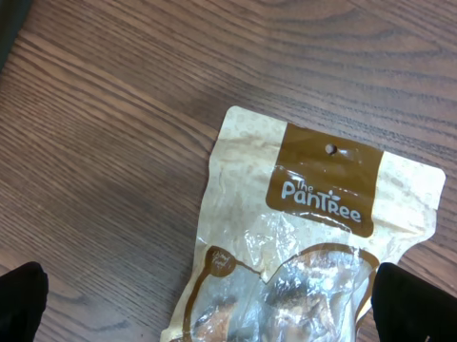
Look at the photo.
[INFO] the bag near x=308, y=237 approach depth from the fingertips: 8.8 centimetres.
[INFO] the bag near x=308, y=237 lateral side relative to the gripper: Right.
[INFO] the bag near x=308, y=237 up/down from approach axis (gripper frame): Down by 5.2 centimetres.
